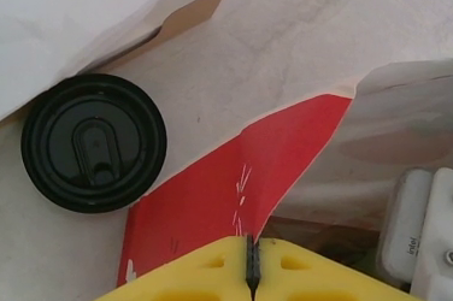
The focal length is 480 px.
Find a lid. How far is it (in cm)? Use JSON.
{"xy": [93, 133], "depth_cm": 32.1}
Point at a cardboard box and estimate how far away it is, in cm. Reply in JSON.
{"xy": [200, 10], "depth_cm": 36.9}
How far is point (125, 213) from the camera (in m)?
0.329
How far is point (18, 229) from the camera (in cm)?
30.4
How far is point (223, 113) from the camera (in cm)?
38.2
